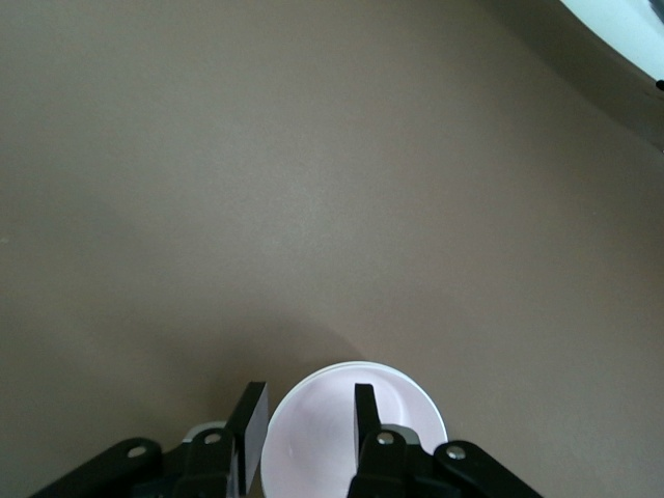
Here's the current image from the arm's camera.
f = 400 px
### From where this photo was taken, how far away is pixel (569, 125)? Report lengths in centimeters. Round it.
33 cm.

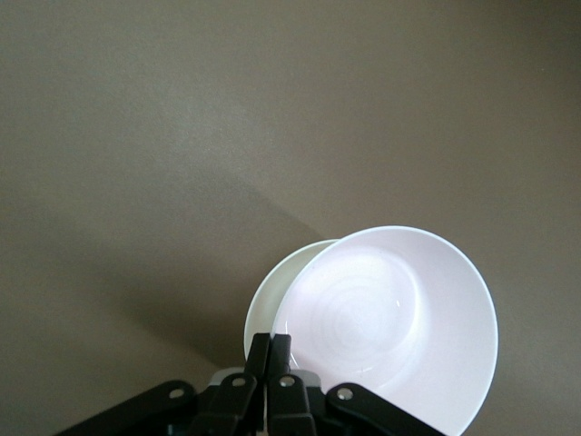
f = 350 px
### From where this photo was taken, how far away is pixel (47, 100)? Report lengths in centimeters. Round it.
22 cm.

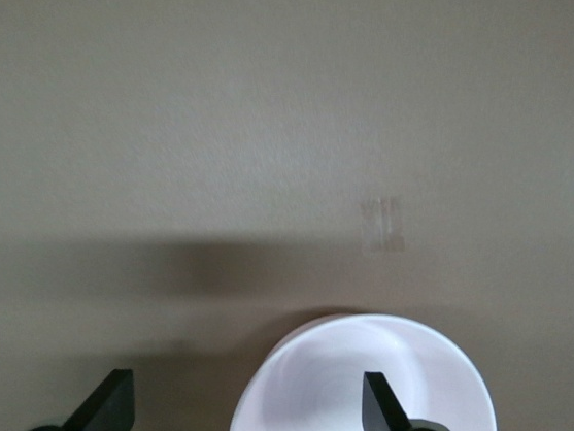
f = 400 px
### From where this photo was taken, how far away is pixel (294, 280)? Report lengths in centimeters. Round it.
21 cm.

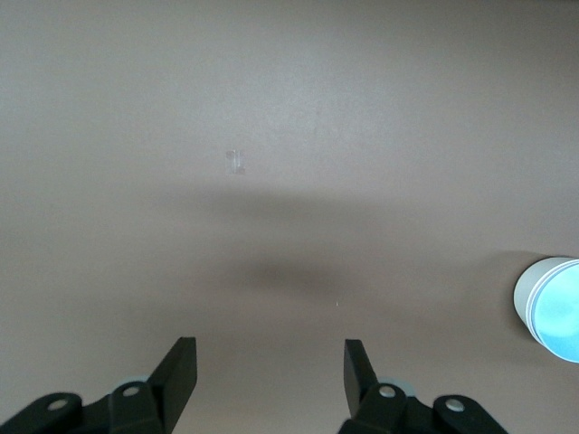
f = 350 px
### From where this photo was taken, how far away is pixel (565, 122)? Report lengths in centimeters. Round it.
41 cm.

